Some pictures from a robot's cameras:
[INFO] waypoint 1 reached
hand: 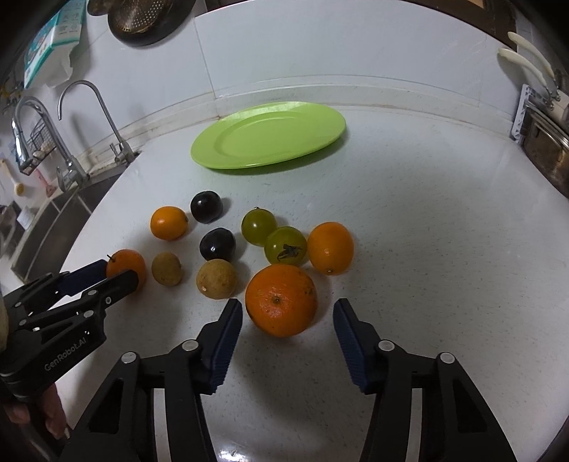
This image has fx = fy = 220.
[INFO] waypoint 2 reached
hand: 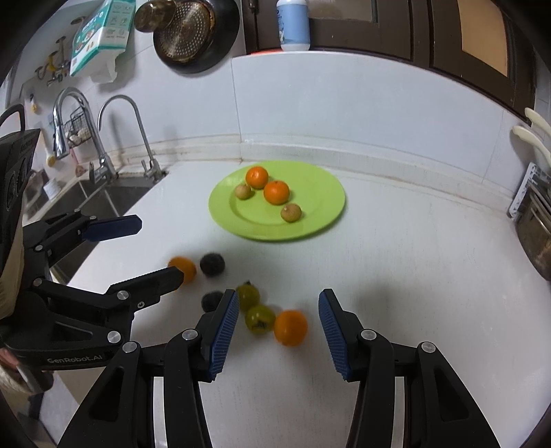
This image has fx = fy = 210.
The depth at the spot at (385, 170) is 38.0 centimeters.
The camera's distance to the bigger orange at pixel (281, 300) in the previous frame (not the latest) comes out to 10.6 centimeters.
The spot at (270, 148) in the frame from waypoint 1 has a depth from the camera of 25.3 centimeters.
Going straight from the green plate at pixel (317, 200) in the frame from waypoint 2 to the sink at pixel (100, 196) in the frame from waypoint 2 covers 69.4 centimeters.
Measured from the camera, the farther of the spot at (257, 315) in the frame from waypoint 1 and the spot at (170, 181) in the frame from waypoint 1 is the spot at (170, 181) in the frame from waypoint 1.
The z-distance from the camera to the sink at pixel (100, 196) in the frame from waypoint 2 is 51.8 centimeters.
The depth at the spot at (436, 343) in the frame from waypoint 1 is 10.5 centimeters.
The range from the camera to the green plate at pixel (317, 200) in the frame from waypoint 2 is 32.7 centimeters.
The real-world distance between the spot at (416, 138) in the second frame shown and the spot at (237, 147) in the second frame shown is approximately 38.8 centimeters.
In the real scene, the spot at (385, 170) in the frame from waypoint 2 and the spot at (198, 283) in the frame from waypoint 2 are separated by 39.5 centimeters, point to point.
